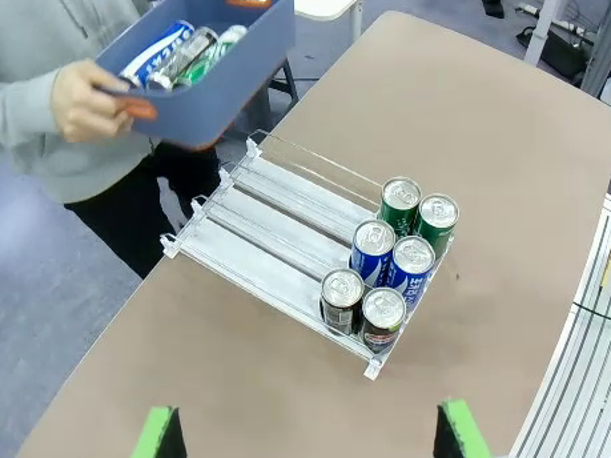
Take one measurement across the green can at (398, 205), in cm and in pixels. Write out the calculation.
True span ≈ 4.6 cm
Endpoints: (381, 203), (417, 209)
Span in the image = √((417 - 381)² + (209 - 203)²) = 36 px
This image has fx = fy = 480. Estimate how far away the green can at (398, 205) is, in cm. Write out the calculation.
Distance from the camera = focal length × true span / span in the image = 480 × 4.6 / 36 = 61.3 cm
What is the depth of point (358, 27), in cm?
134.0
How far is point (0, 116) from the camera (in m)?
0.512
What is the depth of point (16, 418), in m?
1.473
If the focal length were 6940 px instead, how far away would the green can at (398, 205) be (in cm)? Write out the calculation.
Distance from the camera = focal length × true span / span in the image = 6940 × 4.6 / 36 = 886.8 cm
